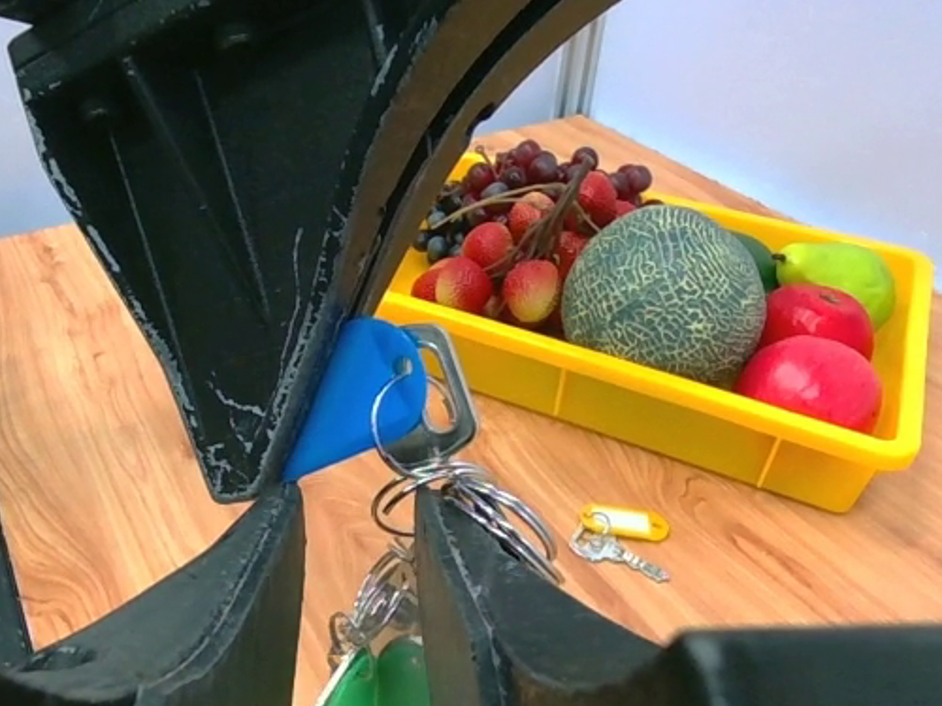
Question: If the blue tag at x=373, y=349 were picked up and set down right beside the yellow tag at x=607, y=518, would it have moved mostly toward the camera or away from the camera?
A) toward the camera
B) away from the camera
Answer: B

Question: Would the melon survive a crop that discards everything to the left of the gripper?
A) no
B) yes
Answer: B

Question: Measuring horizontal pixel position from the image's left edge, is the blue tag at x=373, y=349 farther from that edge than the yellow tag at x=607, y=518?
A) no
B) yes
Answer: A

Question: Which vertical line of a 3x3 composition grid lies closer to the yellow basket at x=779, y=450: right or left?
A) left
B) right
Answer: B

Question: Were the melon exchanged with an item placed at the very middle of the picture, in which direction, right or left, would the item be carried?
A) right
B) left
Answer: A

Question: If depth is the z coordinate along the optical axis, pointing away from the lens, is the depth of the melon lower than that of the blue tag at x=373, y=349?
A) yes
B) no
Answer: B

